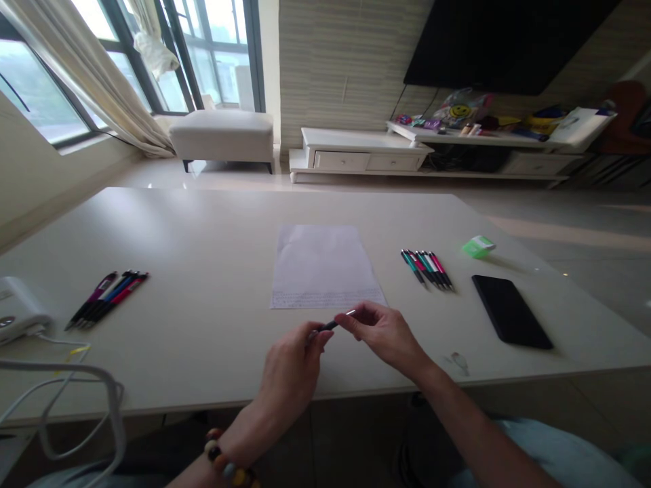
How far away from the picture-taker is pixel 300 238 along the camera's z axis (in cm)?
52.8

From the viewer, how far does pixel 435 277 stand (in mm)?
477

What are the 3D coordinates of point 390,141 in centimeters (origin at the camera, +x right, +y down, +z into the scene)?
(48.2, -101.4, 161.6)

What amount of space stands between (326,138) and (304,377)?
1715mm

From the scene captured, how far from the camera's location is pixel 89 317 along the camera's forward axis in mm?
316

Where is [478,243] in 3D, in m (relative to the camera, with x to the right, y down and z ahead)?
(0.355, -0.003, 0.531)

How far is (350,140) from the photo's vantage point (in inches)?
60.14

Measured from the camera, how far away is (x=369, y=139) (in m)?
1.614

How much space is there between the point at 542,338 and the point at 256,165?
6.209 feet

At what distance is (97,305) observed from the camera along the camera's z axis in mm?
332

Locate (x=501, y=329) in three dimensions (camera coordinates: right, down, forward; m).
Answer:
(0.301, 0.196, 0.398)

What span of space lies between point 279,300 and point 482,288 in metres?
0.408

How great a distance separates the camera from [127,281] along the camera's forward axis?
36.7 cm

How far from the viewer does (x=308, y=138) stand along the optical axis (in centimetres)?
144.4

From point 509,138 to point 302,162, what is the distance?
1.444 meters

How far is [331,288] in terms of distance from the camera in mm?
424
